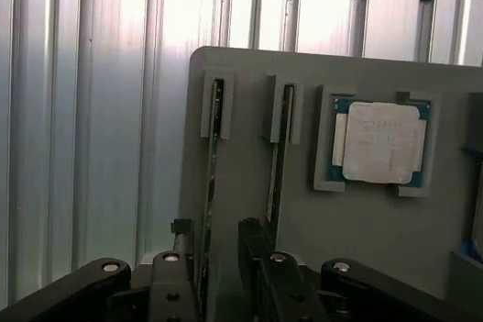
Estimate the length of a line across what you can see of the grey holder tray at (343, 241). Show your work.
True size ~ 16.3 cm
Edges: (183, 184), (472, 205)
Size in pixels = sqrt((472 - 183)**2 + (205 - 184)**2) = 290 px
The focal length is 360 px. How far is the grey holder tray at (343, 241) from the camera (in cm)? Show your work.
Depth = focal length * true size / size in pixels = 360 * 16.3 / 290 = 20.2 cm
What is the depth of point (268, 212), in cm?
20.0
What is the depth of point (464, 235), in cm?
20.2
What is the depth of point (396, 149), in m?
0.187
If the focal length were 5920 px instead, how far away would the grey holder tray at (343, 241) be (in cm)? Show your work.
Depth = focal length * true size / size in pixels = 5920 * 16.3 / 290 = 332.7 cm
